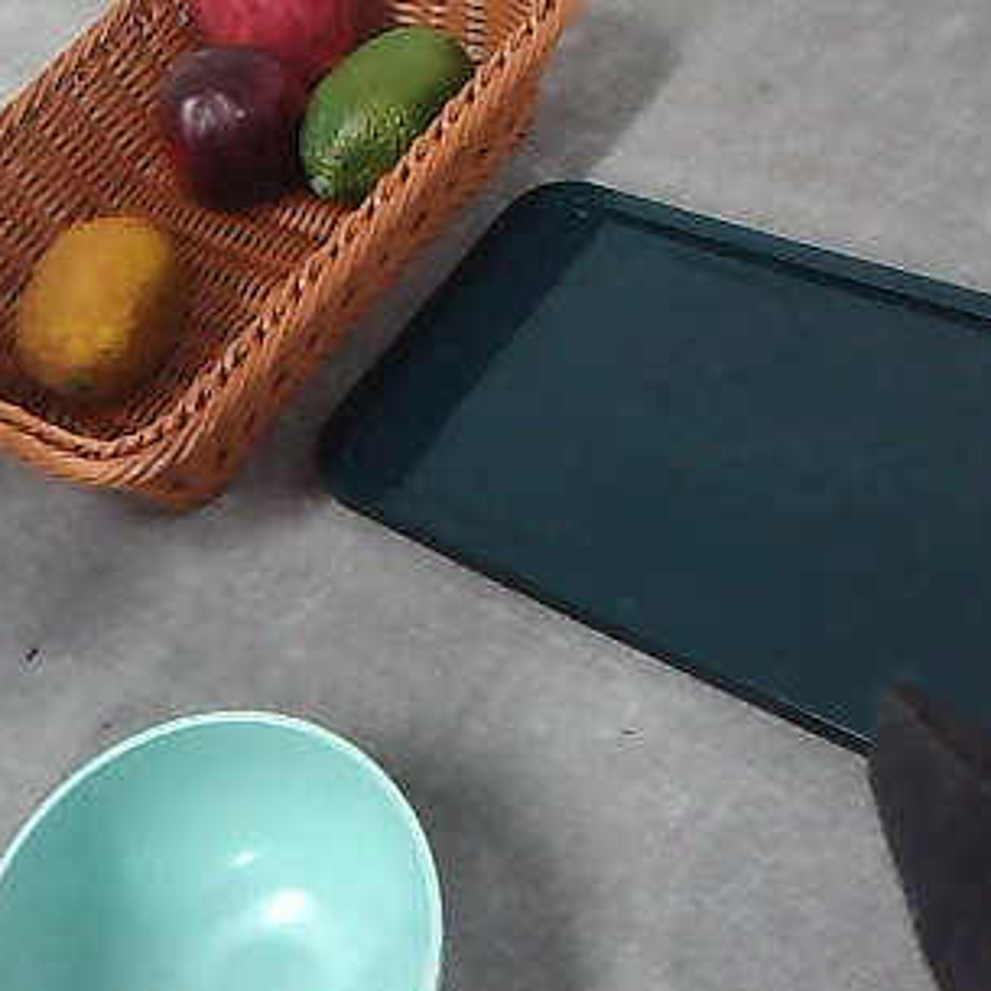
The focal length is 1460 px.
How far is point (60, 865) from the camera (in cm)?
38.0
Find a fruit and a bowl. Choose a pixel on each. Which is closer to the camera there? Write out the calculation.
Fruit: at (394, 82), depth ≈ 54.0 cm
Bowl: at (199, 966), depth ≈ 39.3 cm
Depths: 39.3 < 54.0
Closer to the camera: bowl
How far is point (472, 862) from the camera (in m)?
0.402
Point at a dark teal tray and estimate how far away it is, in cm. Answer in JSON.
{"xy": [830, 479], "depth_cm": 44.6}
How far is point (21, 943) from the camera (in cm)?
37.0
